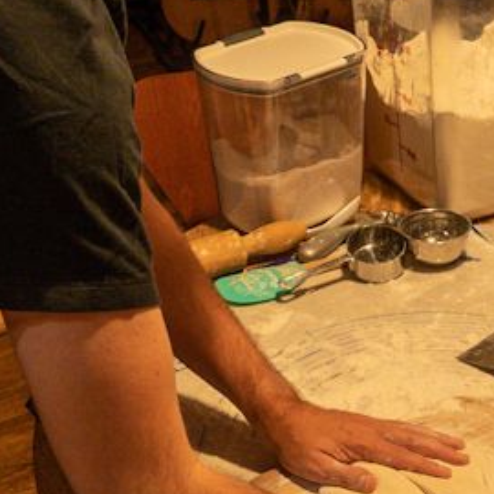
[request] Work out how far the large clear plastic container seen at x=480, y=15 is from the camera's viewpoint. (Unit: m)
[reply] 1.58 metres
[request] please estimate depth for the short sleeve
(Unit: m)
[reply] 0.98 metres
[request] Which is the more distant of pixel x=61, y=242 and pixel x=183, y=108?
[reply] pixel x=183, y=108
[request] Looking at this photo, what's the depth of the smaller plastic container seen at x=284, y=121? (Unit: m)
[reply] 1.63 metres
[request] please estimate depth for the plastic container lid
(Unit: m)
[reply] 1.70 metres
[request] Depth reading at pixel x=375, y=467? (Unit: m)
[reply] 1.31 metres
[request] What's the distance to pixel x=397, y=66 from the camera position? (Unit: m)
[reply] 1.68 metres
